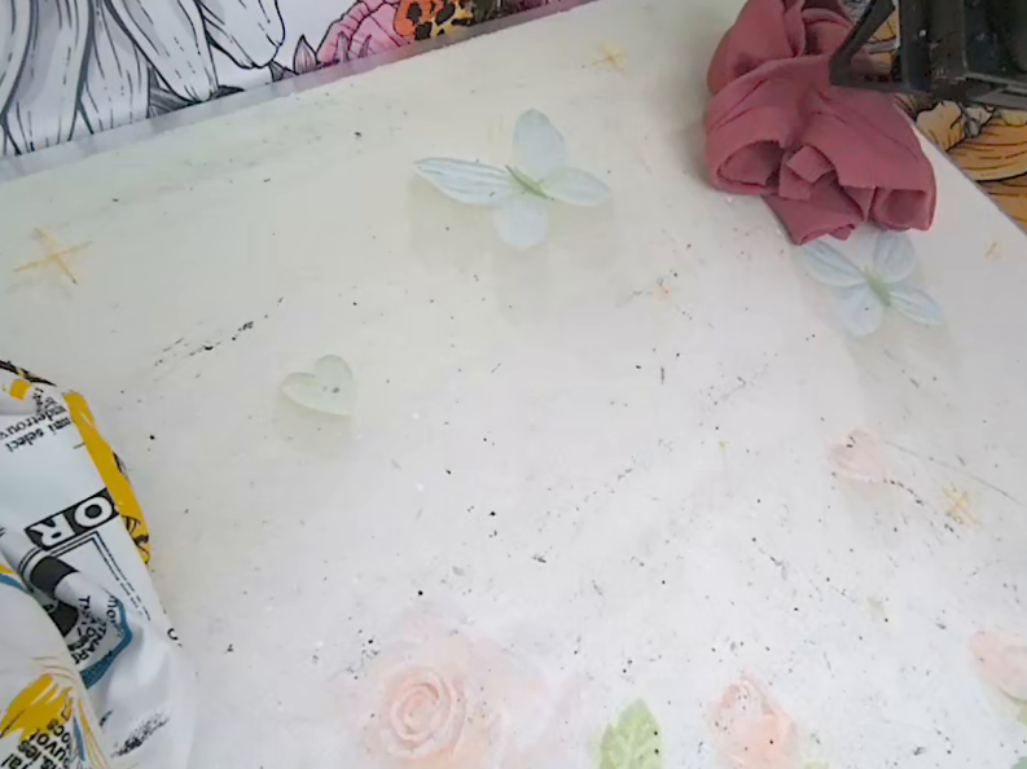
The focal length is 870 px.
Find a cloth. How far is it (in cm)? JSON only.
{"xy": [802, 141], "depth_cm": 54.9}
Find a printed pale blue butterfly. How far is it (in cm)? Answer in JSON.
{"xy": [517, 190], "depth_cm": 52.9}
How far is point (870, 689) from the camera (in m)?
0.437
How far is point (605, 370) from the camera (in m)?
0.485
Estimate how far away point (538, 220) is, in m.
0.522
